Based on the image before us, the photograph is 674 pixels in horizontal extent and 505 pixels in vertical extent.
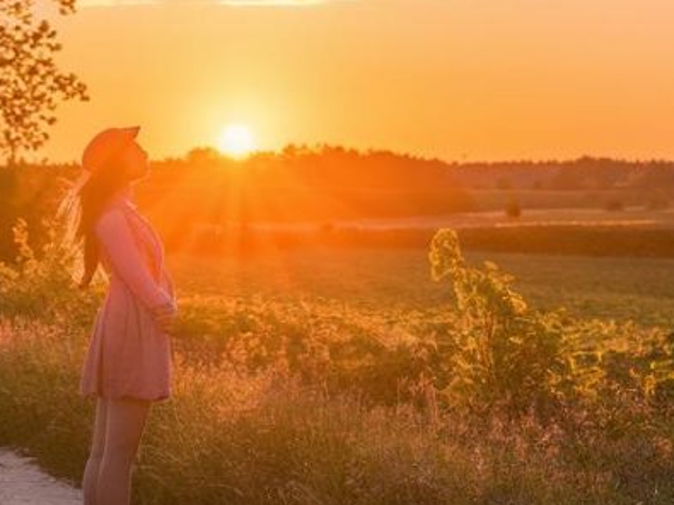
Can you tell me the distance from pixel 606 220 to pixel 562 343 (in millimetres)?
50440

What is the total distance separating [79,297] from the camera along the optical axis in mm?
19272

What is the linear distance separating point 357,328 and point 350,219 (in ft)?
192

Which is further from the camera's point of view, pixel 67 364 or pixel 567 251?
pixel 567 251

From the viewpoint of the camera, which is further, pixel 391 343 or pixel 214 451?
pixel 391 343

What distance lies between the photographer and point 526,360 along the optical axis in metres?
12.9

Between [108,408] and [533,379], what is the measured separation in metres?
5.32

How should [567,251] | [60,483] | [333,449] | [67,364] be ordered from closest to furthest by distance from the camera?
[333,449] → [60,483] → [67,364] → [567,251]

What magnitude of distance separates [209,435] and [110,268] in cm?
284

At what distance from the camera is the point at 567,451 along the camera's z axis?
10.0 meters

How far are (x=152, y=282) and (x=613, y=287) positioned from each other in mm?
32482

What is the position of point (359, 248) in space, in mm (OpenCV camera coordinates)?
(801, -180, 57557)

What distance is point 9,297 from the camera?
2097 centimetres

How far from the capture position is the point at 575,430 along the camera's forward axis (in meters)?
10.9

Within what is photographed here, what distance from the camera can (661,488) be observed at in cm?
803

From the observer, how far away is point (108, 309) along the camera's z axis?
842cm

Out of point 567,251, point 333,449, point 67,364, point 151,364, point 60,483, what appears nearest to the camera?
point 151,364

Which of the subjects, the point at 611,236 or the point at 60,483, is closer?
the point at 60,483

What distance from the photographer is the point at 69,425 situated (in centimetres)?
1323

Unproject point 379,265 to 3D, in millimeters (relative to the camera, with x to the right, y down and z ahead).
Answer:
(1308, 391, 47827)

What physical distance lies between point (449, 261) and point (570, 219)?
5946 cm

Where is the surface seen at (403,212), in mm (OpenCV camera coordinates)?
(3480, -2181, 80410)

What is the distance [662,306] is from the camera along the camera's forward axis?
106 feet
